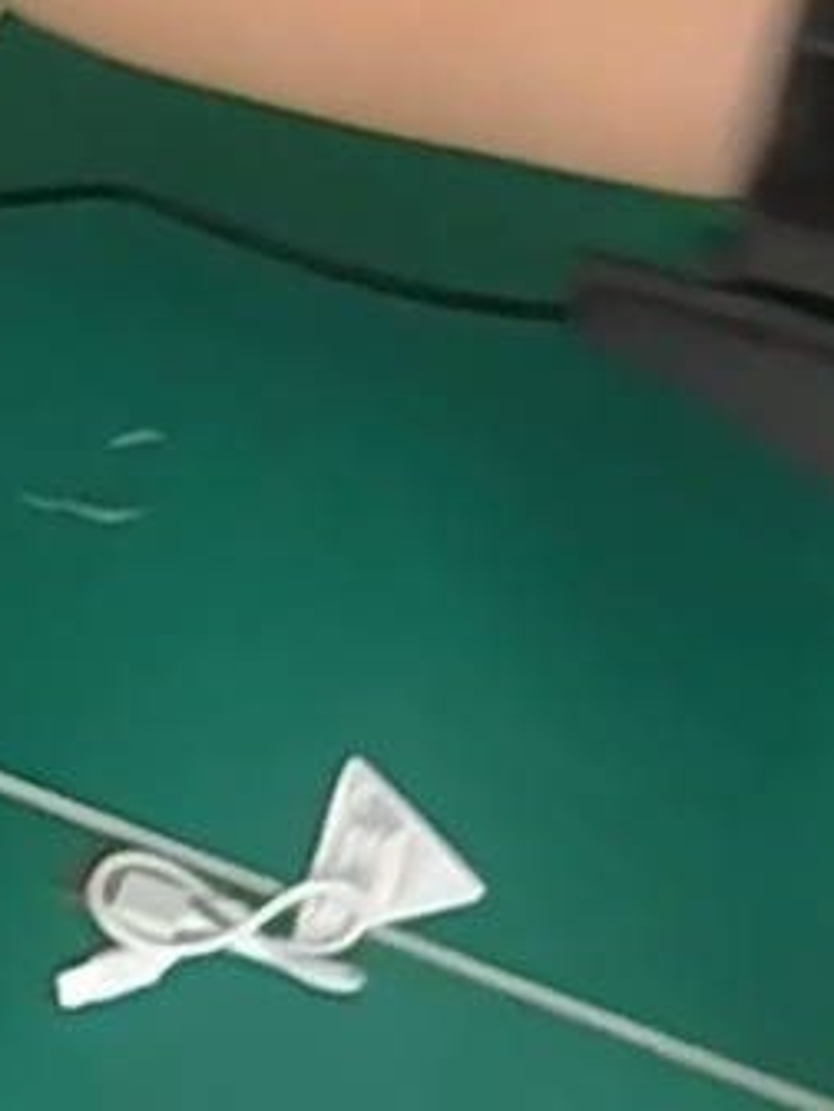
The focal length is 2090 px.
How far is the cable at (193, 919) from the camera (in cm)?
47.5
